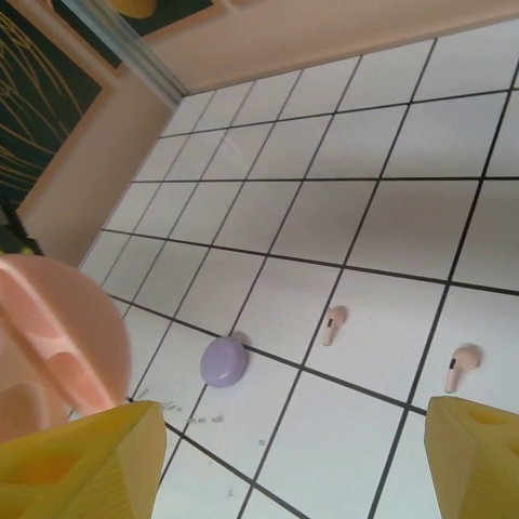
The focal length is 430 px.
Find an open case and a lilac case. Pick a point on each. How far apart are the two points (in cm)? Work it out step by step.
Open case: pixel (15, 358), depth ≈ 9.2 cm
Lilac case: pixel (223, 360), depth ≈ 40.4 cm
Gap across the image ≈ 7.1 cm
Depth gap = 40.4 − 9.2 = 31.2 cm
Straight-line distance = √(gap across the image² + depth gap²) = √(7.1² + 31.2²) = 32.0 cm
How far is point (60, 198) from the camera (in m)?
0.742
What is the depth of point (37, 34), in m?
0.687
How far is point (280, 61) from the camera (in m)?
0.669
